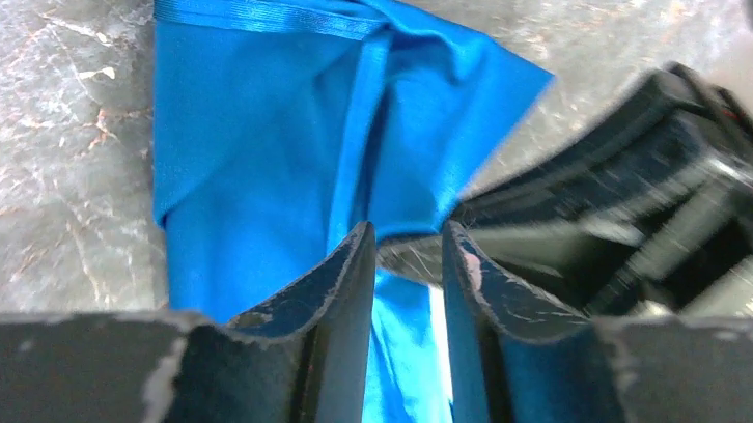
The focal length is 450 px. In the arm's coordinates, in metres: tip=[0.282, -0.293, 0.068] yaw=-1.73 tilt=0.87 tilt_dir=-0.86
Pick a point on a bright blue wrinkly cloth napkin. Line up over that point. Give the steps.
Bright blue wrinkly cloth napkin: pixel (339, 102)
Where the gripper would land: (340, 198)
Gap right in the image ~ 0.002 m
Gap up in the image ~ 0.040 m
Image right, in the arm's axes = (cos(yaw), sin(yaw)) = (cos(-1.73), sin(-1.73)) = (-0.159, -0.987)
Image up, in the arm's axes = (-sin(yaw), cos(yaw)) = (0.987, -0.159)
Move = gap right * image right + gap up * image up = 0.002 * (-0.159, -0.987) + 0.040 * (0.987, -0.159) = (0.039, -0.008) m
Target = tip + move = (0.282, -0.293) + (0.039, -0.008) = (0.321, -0.301) m
Distance to move = sqrt(0.039**2 + (-0.008)**2) = 0.040 m
Already lined up (within 0.02 m)? 0.040 >= 0.02, so no
